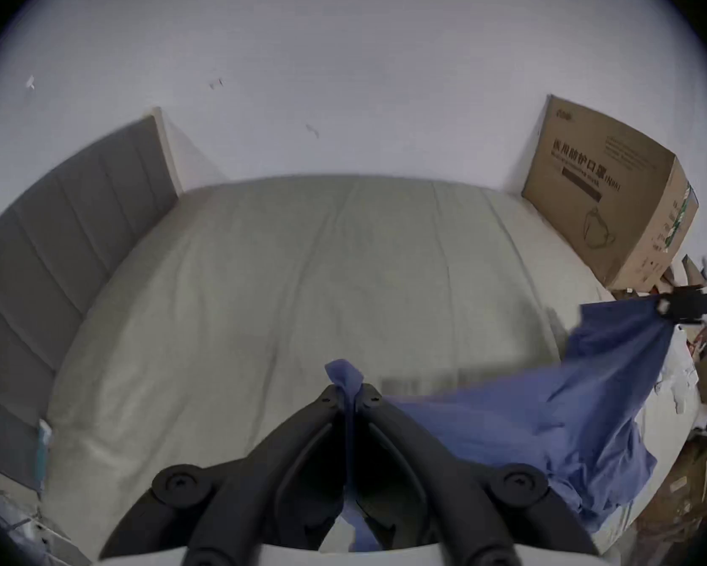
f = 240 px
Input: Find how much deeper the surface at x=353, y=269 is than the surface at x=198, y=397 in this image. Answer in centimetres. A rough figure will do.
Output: 19 cm
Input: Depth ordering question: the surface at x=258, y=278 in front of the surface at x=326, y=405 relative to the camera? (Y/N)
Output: N
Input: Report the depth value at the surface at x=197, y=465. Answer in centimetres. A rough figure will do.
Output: 21 cm
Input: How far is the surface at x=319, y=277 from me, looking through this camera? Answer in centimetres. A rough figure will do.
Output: 45 cm
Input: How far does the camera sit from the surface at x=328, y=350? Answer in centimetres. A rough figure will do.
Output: 34 cm
